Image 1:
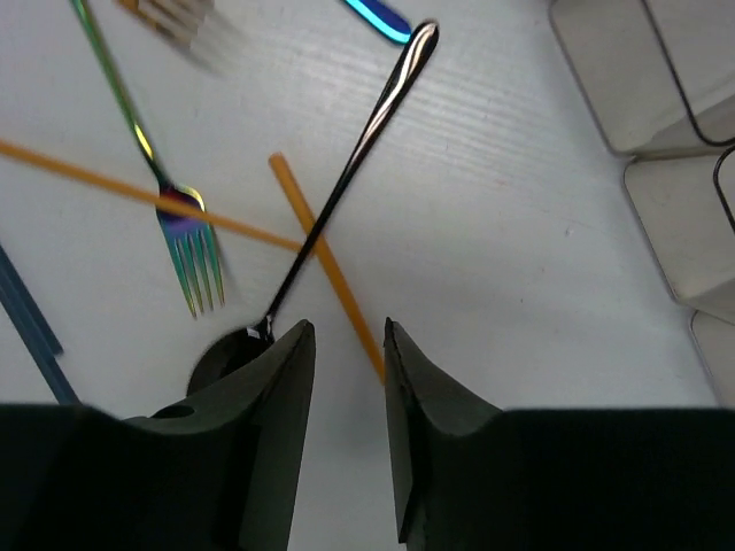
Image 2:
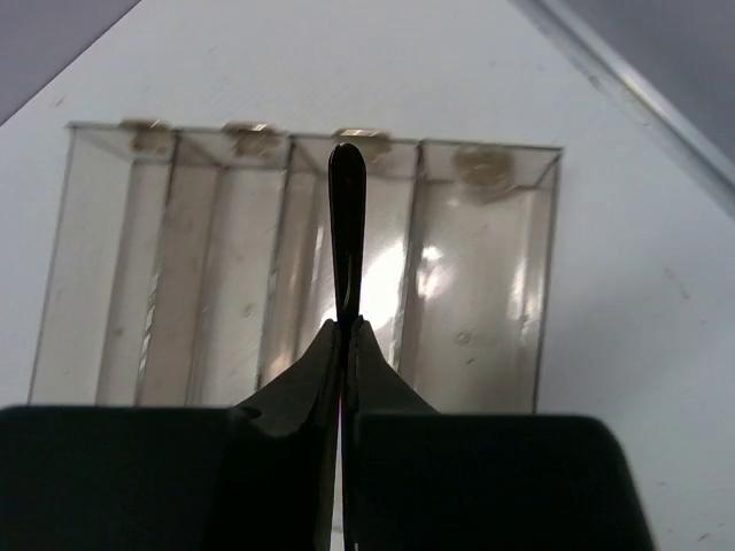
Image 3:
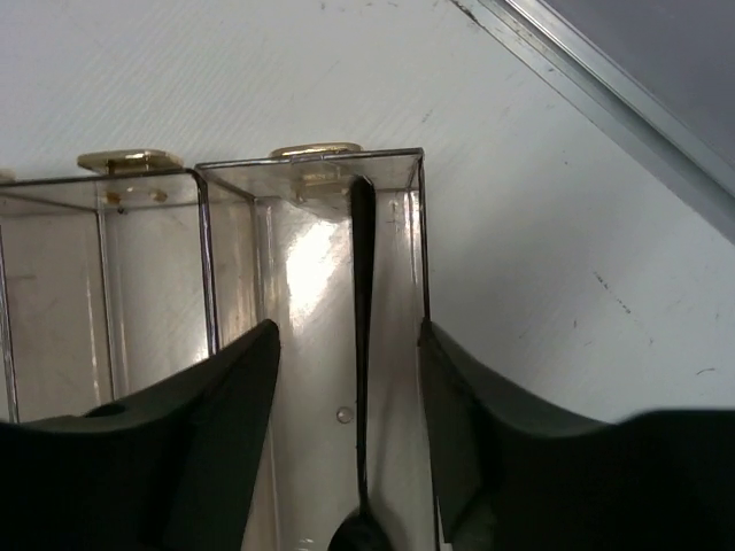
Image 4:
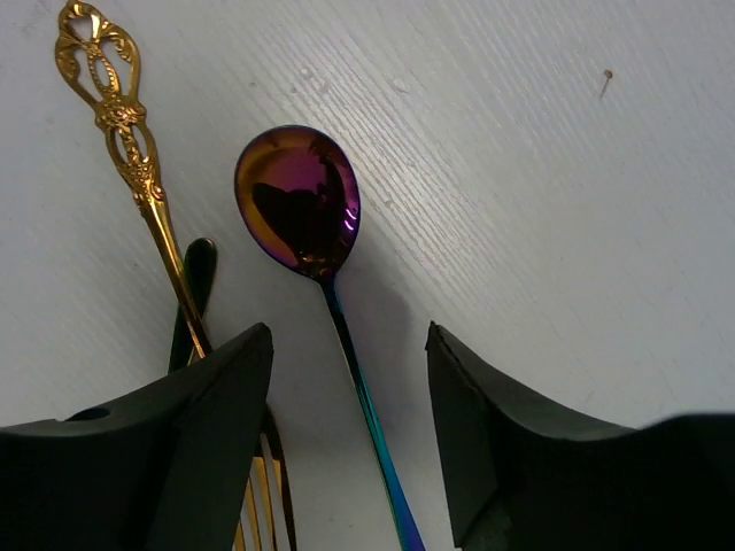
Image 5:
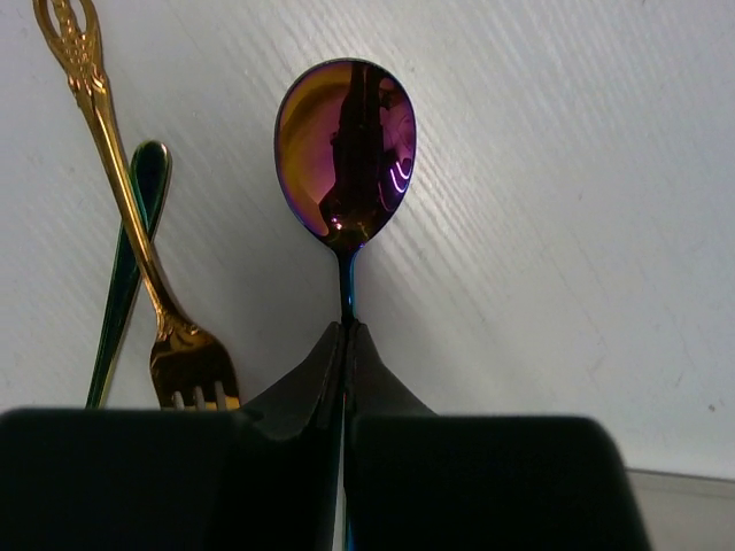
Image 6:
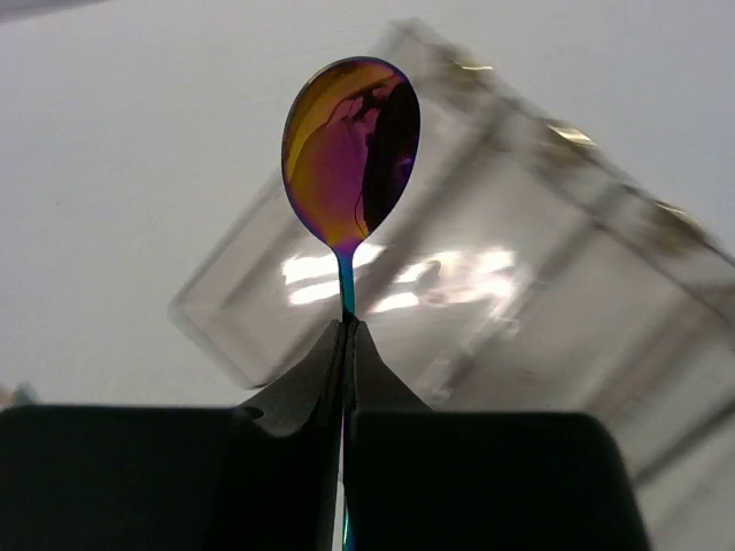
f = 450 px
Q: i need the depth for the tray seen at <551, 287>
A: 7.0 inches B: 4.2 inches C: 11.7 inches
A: C
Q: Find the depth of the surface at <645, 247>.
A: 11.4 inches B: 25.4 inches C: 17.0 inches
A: A
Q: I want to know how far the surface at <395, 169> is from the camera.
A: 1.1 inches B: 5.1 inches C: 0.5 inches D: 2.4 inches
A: B
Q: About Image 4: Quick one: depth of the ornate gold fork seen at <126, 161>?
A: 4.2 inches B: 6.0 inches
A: B
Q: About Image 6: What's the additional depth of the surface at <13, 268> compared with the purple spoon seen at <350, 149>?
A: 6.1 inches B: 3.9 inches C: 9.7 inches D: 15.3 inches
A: C
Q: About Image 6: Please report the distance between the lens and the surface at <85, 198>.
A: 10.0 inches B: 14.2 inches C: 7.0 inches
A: B
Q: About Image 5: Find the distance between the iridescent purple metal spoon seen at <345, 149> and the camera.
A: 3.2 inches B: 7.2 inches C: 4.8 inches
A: C
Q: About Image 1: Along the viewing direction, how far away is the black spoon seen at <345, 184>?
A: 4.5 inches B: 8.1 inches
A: B
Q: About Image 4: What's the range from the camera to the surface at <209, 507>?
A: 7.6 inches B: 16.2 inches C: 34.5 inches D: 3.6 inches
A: D
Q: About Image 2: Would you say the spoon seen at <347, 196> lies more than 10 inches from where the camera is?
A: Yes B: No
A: B
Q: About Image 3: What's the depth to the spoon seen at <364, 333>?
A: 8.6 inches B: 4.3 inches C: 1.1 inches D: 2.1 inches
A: A
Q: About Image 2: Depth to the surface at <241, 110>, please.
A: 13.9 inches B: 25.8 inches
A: A
